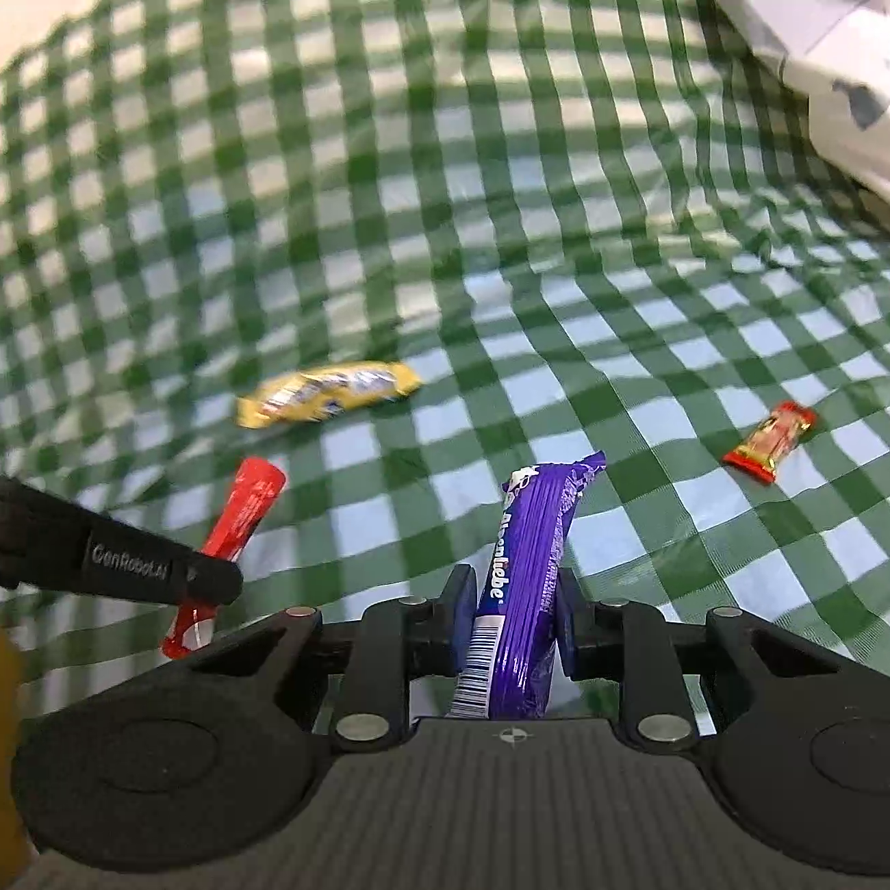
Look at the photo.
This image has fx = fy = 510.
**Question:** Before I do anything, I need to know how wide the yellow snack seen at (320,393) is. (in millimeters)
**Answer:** 31 millimeters

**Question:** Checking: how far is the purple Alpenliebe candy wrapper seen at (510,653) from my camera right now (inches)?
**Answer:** 4.5 inches

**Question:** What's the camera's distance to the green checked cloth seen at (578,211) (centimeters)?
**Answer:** 42.2 centimeters

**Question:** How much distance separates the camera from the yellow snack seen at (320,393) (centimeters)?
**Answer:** 30.2 centimeters

